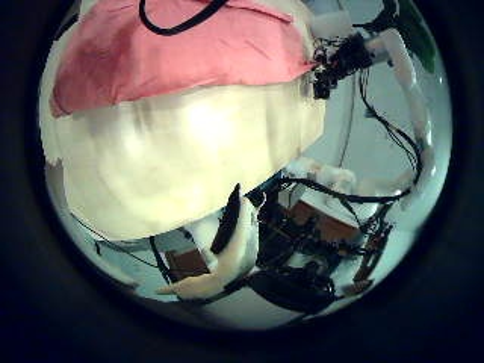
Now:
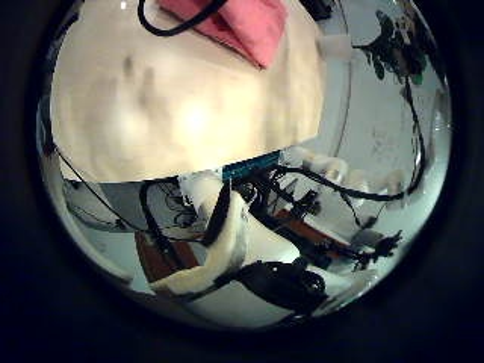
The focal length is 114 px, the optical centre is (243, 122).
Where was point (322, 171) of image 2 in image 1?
[329, 186]
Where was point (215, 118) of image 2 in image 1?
[191, 181]
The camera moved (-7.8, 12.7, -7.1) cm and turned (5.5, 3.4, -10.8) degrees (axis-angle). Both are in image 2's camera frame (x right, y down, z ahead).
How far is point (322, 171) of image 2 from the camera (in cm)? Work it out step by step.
Match in image 1: (329, 186)
Lens distortion: too large to triangulate
Depth ≈ 39.9 cm
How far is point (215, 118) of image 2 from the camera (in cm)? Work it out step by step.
Match in image 1: (191, 181)
Lens distortion: too large to triangulate
Depth ≈ 26.2 cm
